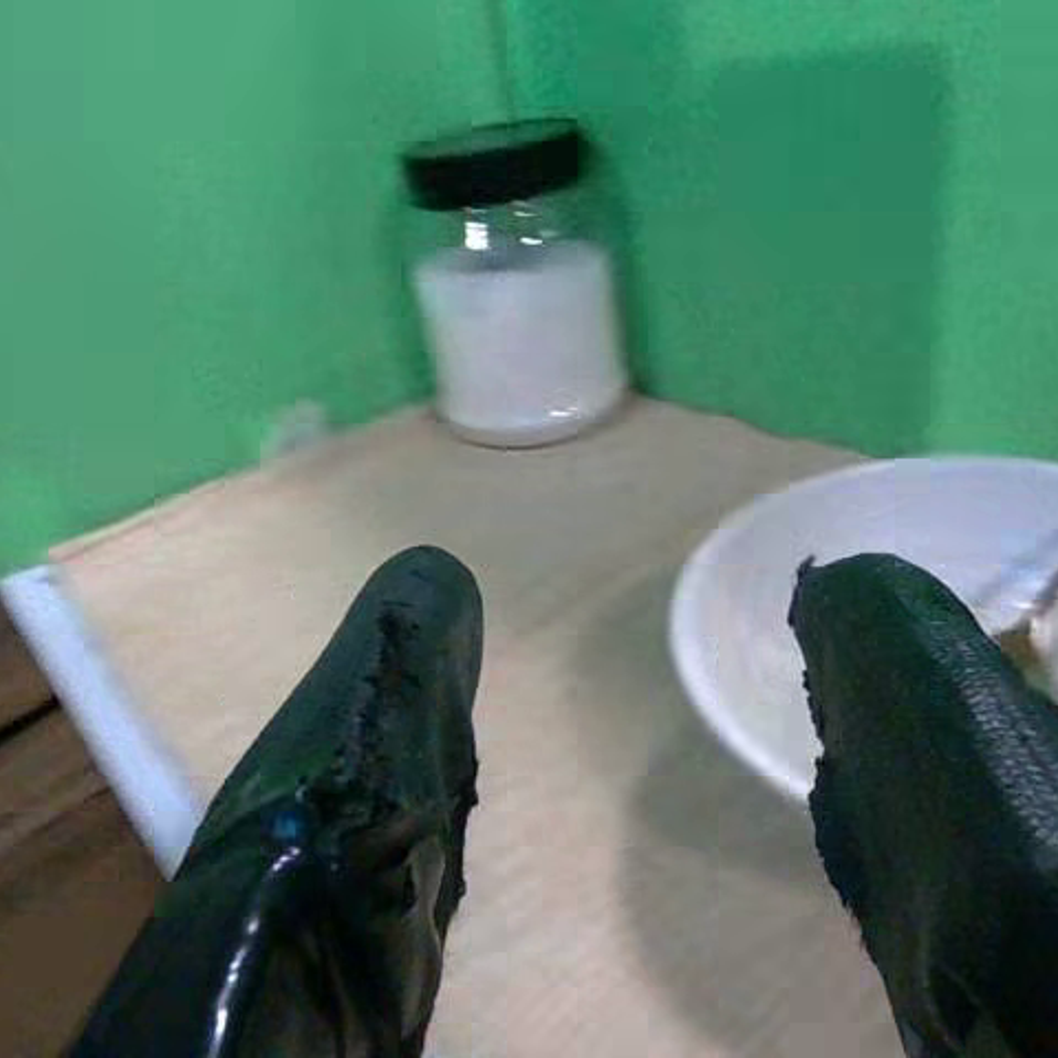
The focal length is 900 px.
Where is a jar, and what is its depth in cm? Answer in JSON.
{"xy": [512, 263], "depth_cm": 45.1}
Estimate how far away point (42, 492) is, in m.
0.460
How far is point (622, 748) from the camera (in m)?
0.288
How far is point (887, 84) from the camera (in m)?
0.348
